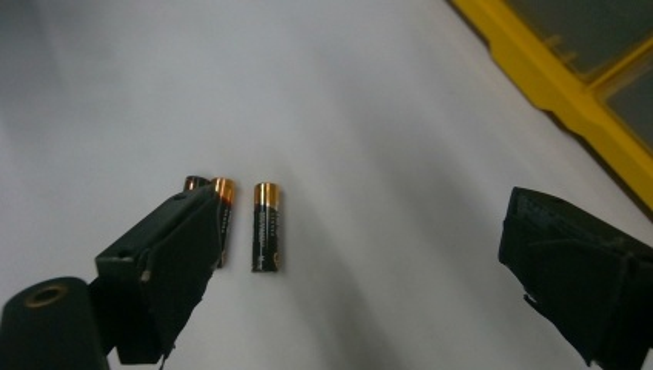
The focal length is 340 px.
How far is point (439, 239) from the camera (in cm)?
19.8
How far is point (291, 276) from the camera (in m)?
0.186
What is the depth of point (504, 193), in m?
0.210
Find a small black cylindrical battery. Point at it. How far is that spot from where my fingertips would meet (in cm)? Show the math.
Where the fingertips would meet: at (352, 204), depth ≈ 11.2 cm
Small black cylindrical battery: at (265, 190), depth ≈ 18.9 cm
Forward = object depth − fingertip depth = 18.9 − 11.2 = 7.7 cm
Right of the fingertips ≈ -4.3 cm
Down from the fingertips ≈ -0.3 cm
Total distance = √(forward² + right² + down²) = √(7.7² + (-4.3)² + (-0.3)²) = 8.8 cm
